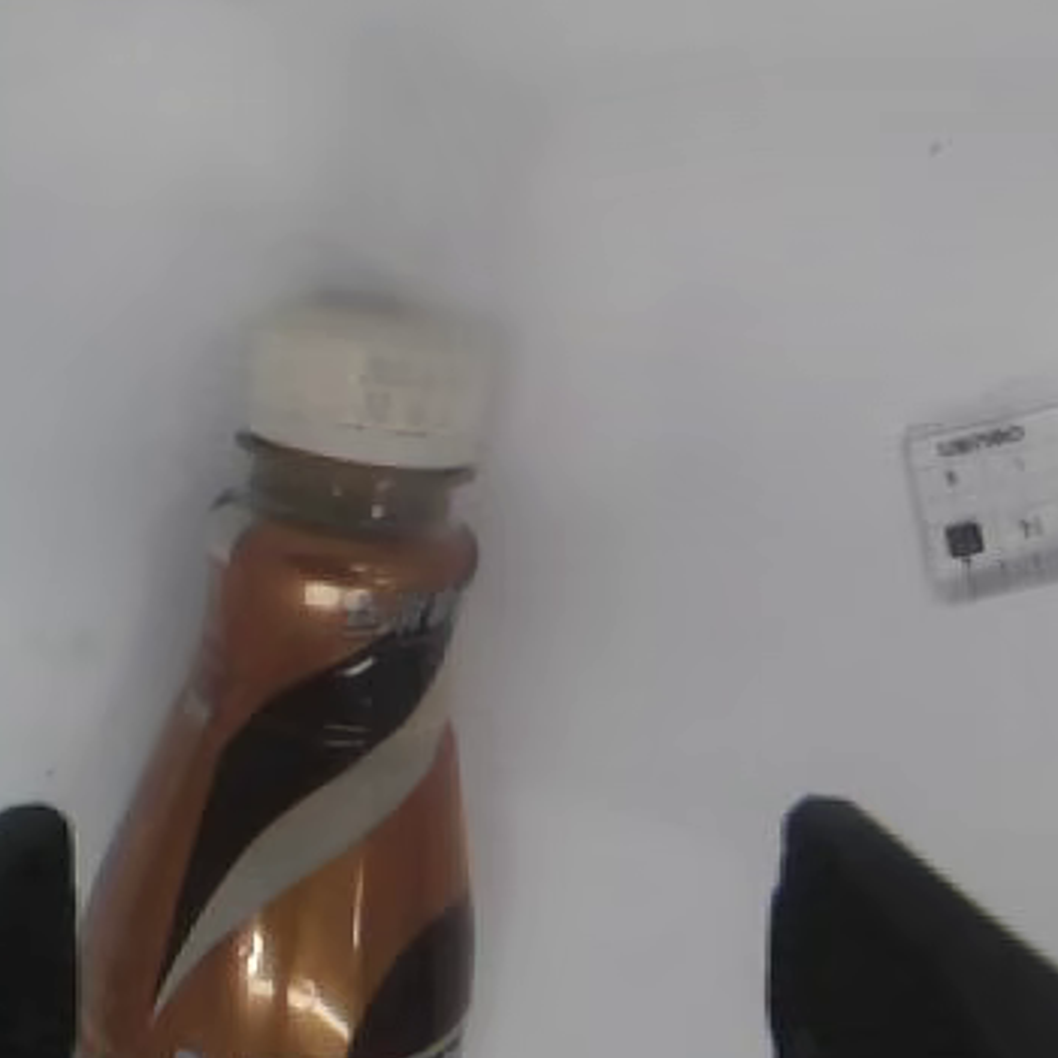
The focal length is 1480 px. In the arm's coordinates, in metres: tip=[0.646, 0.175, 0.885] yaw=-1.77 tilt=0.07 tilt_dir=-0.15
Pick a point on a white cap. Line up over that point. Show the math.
White cap: at (358, 379)
Where the gripper would land: (422, 586)
Gap right in the picture ~ -0.009 m
Gap up in the picture ~ 0.028 m
Picture right, in the arm's axes = (cos(yaw), sin(yaw)) = (cos(-1.77), sin(-1.77)) = (-0.198, -0.980)
Picture up, in the arm's axes = (-sin(yaw), cos(yaw)) = (0.980, -0.198)
Move = gap right * picture right + gap up * picture up = -0.009 * (-0.198, -0.980) + 0.028 * (0.980, -0.198) = (0.029, 0.003) m
Goal = tip + move = (0.646, 0.175) + (0.029, 0.003) = (0.675, 0.178) m
Length of the move = sqrt(0.029**2 + 0.003**2) = 0.029 m
Lined up before the move (within 0.02 m)? 0.029 >= 0.02, so no
